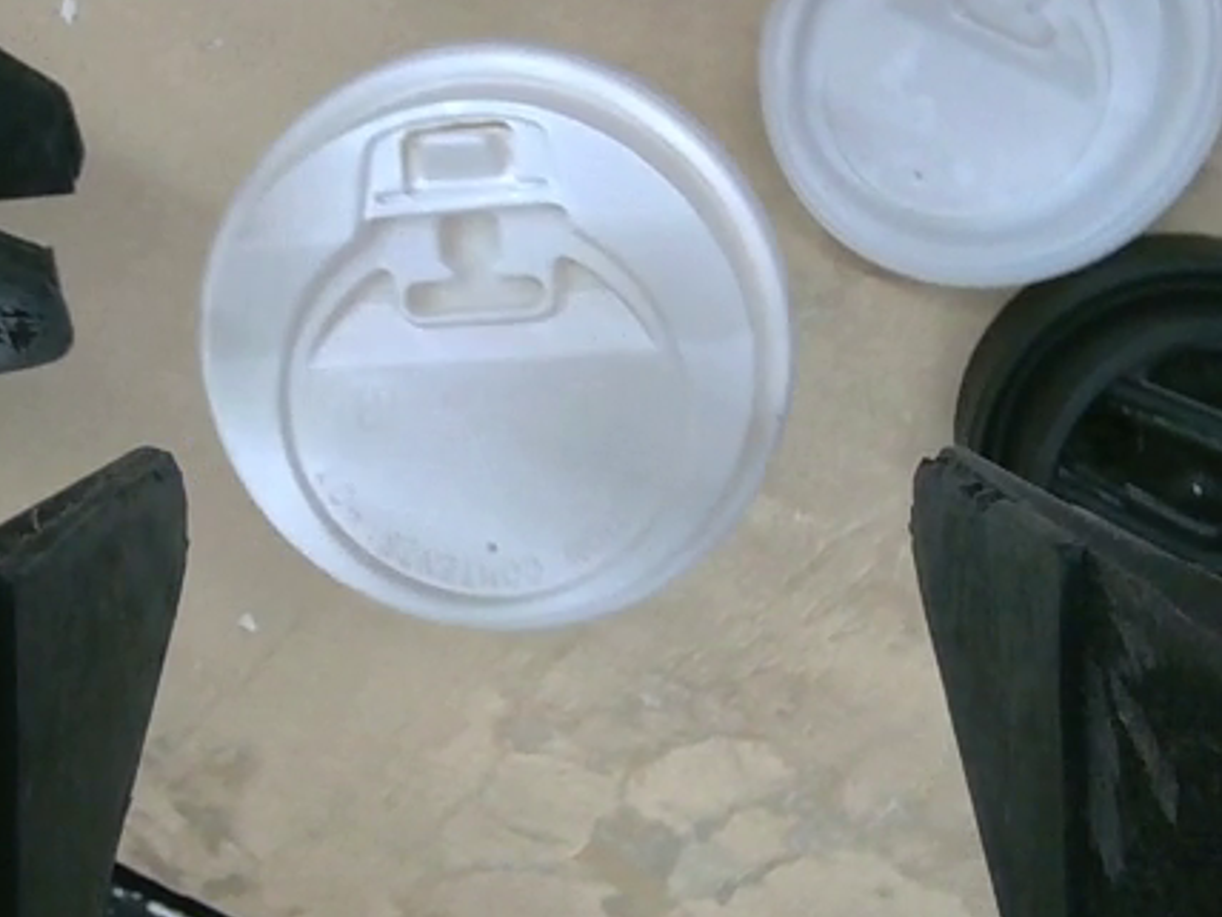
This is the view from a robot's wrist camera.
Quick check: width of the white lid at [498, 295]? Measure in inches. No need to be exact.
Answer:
Probably around 3 inches.
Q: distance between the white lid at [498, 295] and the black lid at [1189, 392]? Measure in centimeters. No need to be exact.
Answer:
My estimate is 15 centimeters.
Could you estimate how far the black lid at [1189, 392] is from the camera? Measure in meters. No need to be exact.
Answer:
Roughly 0.24 meters.
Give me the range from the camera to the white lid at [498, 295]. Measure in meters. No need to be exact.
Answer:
0.17 meters from the camera.
